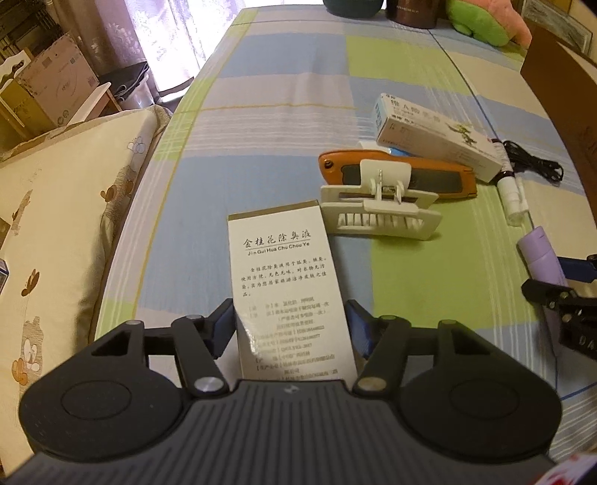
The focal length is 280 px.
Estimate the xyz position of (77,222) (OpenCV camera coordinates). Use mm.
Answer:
(-567, -40, 578)

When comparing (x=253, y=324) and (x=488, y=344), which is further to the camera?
(x=253, y=324)

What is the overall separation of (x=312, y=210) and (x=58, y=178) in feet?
3.187

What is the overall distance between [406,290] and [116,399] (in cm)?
18.1

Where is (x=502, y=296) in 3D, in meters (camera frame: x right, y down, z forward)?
(0.166, 0.046, 0.169)

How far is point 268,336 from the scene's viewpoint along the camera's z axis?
13.4 cm

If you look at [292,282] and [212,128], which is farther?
[212,128]

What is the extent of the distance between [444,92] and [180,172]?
33.1 centimetres

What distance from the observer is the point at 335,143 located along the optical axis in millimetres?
246

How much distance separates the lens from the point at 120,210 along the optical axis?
2.065ft

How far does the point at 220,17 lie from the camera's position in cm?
110.4

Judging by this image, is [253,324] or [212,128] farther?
[212,128]

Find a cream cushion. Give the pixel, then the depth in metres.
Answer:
[56,223], 0.591 metres

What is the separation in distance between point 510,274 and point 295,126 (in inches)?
9.49

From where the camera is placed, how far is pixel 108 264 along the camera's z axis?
1.904ft

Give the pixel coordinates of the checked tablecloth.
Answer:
[283,111]

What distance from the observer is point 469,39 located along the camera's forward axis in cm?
37.0

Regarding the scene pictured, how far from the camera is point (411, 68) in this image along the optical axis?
309mm

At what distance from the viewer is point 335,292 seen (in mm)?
141
